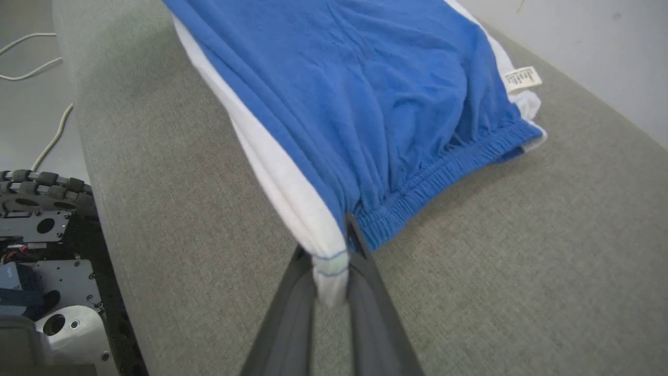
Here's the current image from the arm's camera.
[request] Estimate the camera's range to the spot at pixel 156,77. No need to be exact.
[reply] 0.23 m
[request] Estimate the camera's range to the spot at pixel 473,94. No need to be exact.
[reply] 0.18 m
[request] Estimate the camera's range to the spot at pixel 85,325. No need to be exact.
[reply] 0.30 m
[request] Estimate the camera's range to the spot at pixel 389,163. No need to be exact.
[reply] 0.16 m
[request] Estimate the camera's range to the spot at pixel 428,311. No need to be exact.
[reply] 0.14 m
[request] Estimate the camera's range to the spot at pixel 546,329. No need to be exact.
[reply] 0.14 m
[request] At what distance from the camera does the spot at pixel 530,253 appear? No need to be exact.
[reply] 0.16 m
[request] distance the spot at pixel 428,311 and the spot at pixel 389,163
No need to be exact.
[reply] 0.09 m
